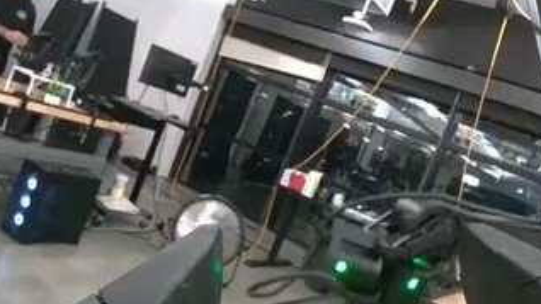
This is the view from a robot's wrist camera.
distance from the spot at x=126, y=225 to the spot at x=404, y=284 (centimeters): 434.8
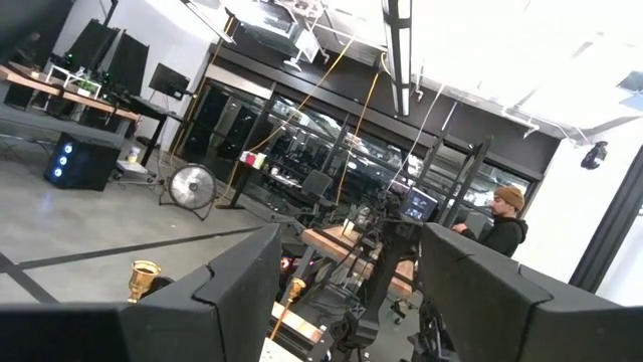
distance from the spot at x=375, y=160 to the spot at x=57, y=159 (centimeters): 374.5
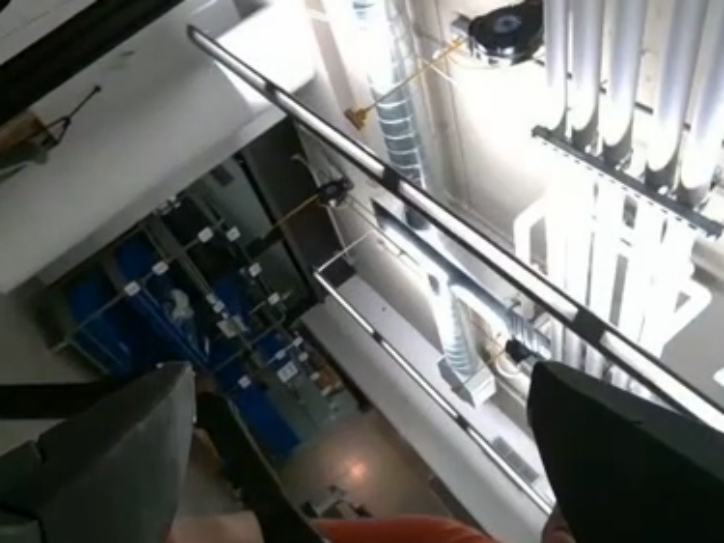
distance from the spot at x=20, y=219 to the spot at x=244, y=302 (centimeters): 133.9
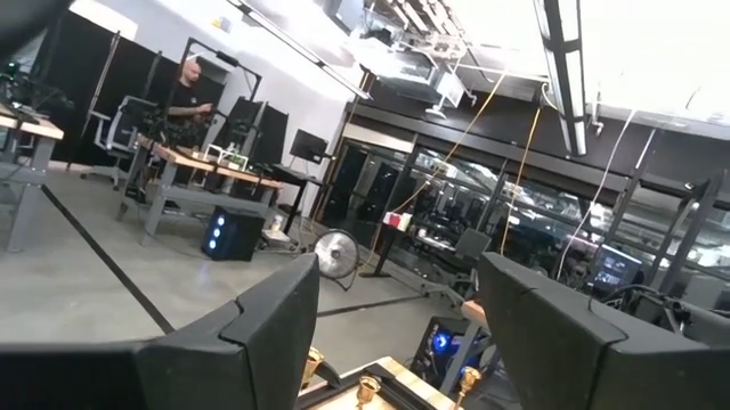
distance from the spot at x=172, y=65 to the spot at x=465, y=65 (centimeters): 346.1
